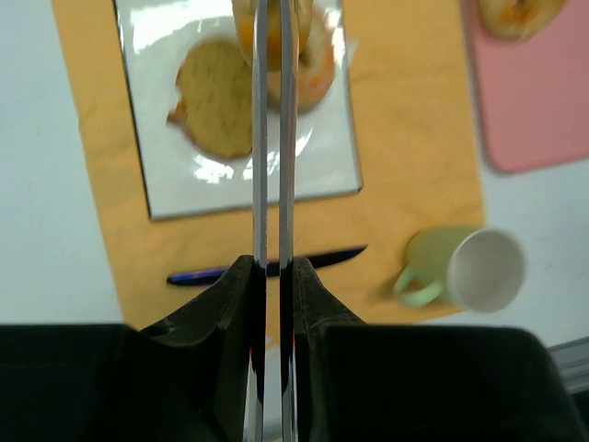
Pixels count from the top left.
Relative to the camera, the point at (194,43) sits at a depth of 34.9 cm.
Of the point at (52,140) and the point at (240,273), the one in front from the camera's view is the point at (240,273).
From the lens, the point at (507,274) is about 34.1 cm away.
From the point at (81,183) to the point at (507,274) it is 41.8 cm.
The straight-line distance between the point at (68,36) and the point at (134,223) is 18.4 cm.
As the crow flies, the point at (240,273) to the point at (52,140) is 31.5 cm.
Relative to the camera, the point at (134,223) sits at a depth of 35.6 cm.
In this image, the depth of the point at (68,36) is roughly 33.4 cm.
